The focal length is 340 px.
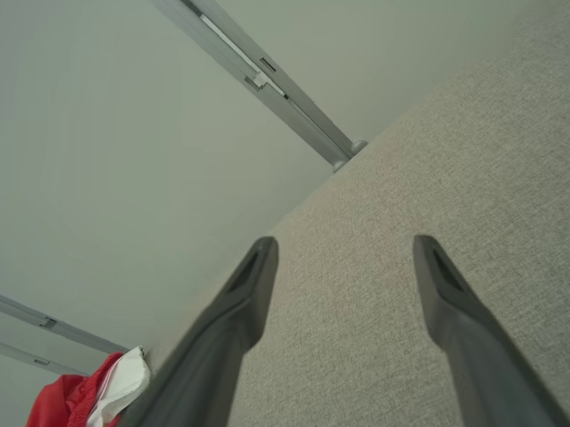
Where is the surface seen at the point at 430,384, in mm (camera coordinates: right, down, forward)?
(79, 93, 175)

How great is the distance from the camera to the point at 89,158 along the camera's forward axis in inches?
30.59

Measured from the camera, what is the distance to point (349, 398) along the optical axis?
21.0 cm

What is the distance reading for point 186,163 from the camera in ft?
2.548

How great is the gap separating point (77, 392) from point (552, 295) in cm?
61.9

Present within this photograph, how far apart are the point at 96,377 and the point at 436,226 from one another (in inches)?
22.01

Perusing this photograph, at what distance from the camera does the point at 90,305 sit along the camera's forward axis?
1.050 meters

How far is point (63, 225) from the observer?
87.9cm

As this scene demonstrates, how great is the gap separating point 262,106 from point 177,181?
263mm

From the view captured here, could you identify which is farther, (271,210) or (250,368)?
(271,210)

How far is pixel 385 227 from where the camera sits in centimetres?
27.6

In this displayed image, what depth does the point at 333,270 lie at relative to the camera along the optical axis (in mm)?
297

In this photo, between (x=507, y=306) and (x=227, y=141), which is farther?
(x=227, y=141)

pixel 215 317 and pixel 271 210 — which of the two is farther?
pixel 271 210

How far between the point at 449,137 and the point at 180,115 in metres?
0.570

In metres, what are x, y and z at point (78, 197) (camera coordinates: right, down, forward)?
(-0.461, -0.035, 0.834)

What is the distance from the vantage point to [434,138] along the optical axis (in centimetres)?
29.8

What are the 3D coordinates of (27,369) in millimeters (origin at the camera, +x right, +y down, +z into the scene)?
(-689, 421, 989)

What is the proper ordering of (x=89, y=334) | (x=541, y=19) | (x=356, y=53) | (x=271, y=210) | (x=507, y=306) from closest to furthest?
(x=507, y=306) → (x=541, y=19) → (x=356, y=53) → (x=271, y=210) → (x=89, y=334)

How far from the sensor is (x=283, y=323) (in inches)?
12.16

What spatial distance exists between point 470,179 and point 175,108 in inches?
24.13

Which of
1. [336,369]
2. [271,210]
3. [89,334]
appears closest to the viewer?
[336,369]

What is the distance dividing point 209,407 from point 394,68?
69.5 cm
